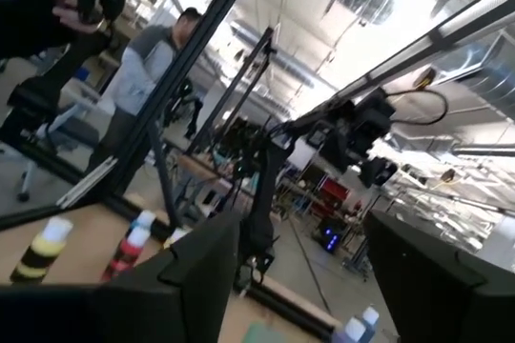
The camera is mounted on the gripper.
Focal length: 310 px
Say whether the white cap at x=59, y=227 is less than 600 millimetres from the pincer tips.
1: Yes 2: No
1
